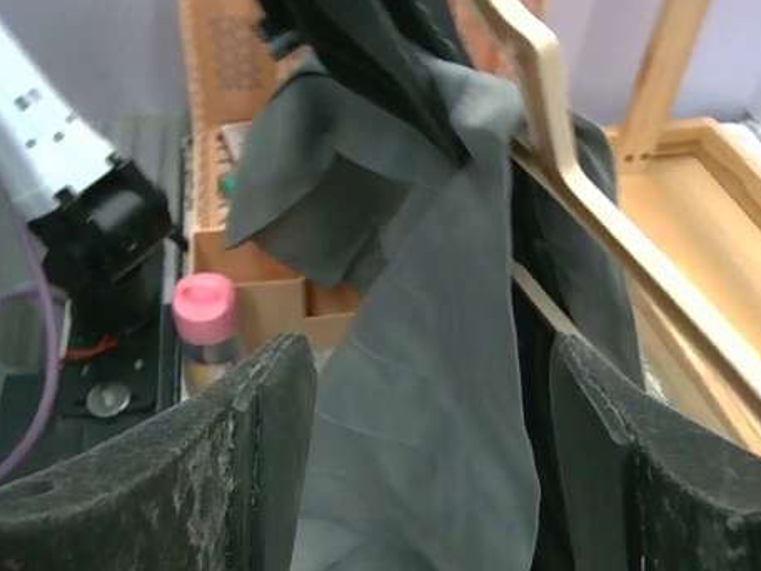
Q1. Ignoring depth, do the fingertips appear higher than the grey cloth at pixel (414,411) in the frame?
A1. Yes.

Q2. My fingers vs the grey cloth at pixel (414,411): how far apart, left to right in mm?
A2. Something like 13 millimeters to the left.

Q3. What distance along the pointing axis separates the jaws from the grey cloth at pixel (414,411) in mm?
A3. 74 millimeters along the approach axis.

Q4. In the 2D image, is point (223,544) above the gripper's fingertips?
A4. No.

